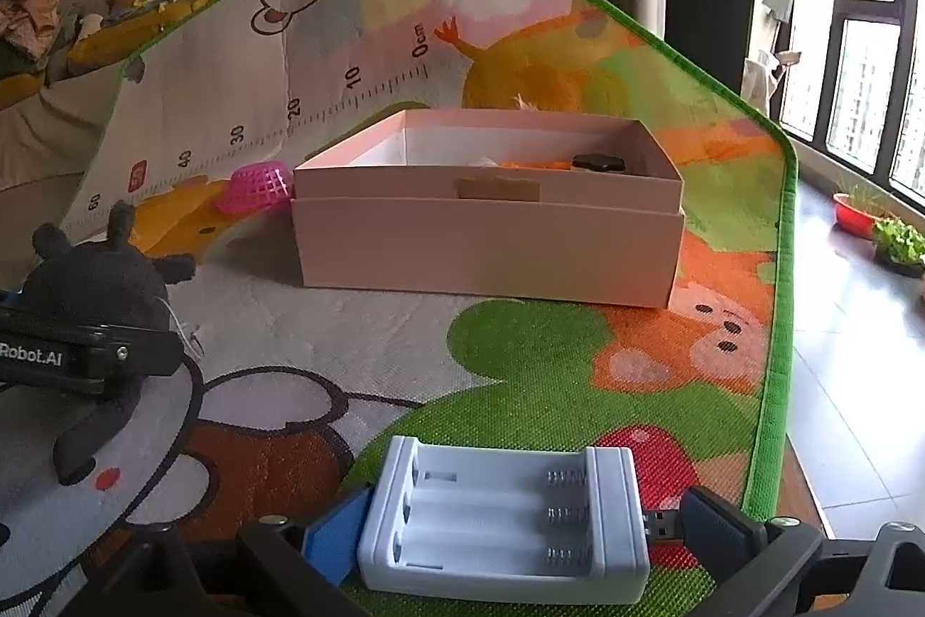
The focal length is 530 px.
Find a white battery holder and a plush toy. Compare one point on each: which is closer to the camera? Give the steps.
White battery holder: pixel (506, 529), depth ≈ 12.5 cm
Plush toy: pixel (97, 291), depth ≈ 15.7 cm
Depths: 12.5 < 15.7
Closer: white battery holder
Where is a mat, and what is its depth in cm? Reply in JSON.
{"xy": [520, 348], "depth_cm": 23.3}
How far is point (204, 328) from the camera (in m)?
0.239
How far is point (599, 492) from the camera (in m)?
0.128
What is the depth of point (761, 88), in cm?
129.6
